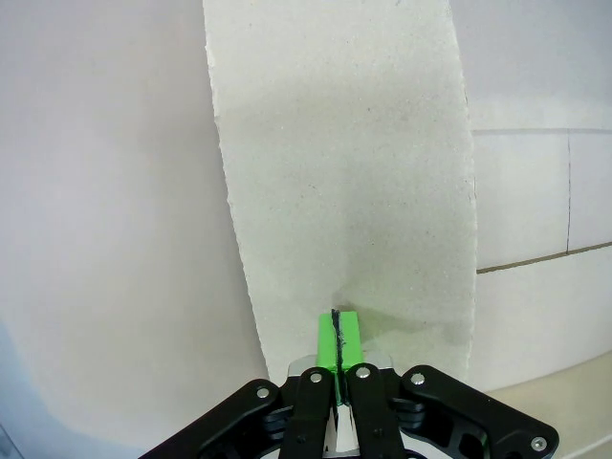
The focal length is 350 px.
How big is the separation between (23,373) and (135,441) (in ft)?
0.625

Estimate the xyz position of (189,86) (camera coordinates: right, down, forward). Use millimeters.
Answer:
(-78, -101, 217)

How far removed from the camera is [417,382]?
9.4 cm

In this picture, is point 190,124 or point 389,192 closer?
point 389,192

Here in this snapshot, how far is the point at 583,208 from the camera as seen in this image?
0.206m

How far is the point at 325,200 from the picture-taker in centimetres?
13.9

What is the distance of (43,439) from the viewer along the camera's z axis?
38.1cm

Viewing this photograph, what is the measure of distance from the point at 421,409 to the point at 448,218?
7.5 centimetres

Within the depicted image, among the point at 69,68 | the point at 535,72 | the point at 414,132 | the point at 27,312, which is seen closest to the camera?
the point at 414,132

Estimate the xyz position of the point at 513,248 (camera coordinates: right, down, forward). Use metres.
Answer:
(0.155, 0.012, 0.222)

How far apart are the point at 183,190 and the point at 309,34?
15.4cm

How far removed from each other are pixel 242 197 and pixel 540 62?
0.738ft

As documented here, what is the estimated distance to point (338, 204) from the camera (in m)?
0.139

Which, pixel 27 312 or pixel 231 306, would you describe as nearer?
pixel 231 306

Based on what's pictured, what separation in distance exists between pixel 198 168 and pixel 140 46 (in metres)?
0.107

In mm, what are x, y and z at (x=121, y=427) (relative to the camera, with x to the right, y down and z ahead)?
(-214, 231, 324)

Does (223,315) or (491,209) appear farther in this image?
(223,315)

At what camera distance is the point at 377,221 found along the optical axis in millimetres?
137

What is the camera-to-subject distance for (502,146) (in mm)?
204

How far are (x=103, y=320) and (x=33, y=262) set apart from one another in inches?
3.99

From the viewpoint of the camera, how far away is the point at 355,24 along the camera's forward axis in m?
0.116

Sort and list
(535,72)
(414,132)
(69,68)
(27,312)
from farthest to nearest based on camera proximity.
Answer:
(27,312), (69,68), (535,72), (414,132)

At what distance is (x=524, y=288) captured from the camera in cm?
22.6
